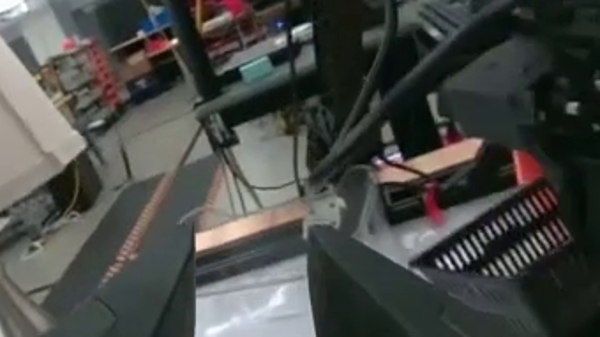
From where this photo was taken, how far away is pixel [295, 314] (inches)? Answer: 25.1 inches
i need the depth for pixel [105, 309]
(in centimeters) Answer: 6.8 centimeters
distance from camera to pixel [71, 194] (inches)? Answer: 177.6 inches
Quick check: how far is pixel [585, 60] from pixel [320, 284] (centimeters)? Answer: 24.2 centimeters
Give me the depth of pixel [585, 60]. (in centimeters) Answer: 29.1 centimeters
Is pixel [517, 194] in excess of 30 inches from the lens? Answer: no
